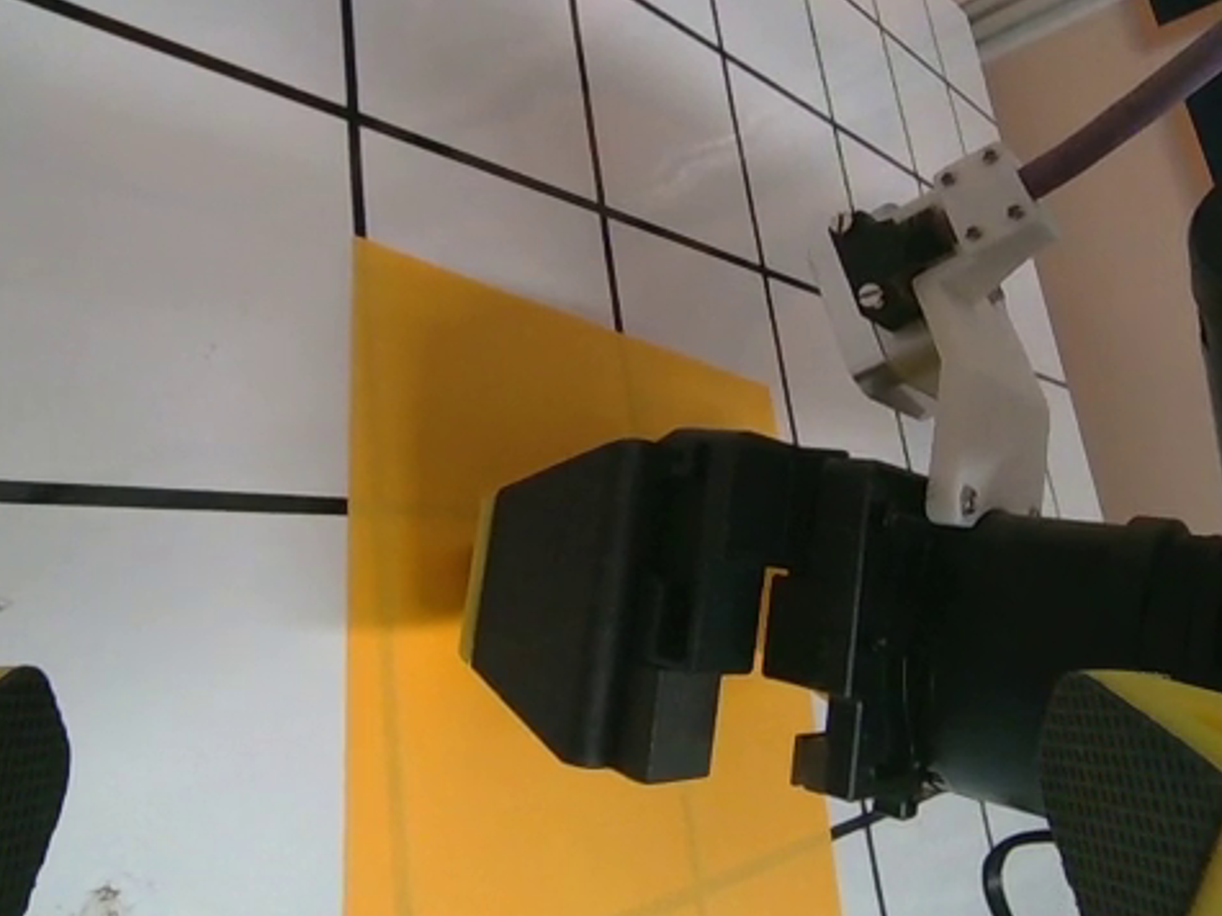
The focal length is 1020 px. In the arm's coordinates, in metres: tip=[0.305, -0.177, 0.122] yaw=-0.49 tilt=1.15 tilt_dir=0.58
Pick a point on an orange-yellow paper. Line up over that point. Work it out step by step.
Orange-yellow paper: pixel (487, 847)
Where the gripper would land: (31, 773)
Error right in the image ~ 0.102 m
Error up in the image ~ -0.009 m
Image right, in the arm's axes = (cos(yaw), sin(yaw)) = (cos(-0.49), sin(-0.49)) = (0.882, -0.471)
Image up, in the arm's axes = (-sin(yaw), cos(yaw)) = (0.471, 0.882)
Move = error right * image right + error up * image up = 0.102 * (0.882, -0.471) + (-0.009) * (0.471, 0.882) = (0.086, -0.056) m
New position = tip + move = (0.305, -0.177) + (0.086, -0.056) = (0.391, -0.233) m
Length of the move = sqrt(0.086**2 + (-0.056)**2) = 0.103 m
Lined up before moving (within 0.02 m)? 0.103 >= 0.02, so no
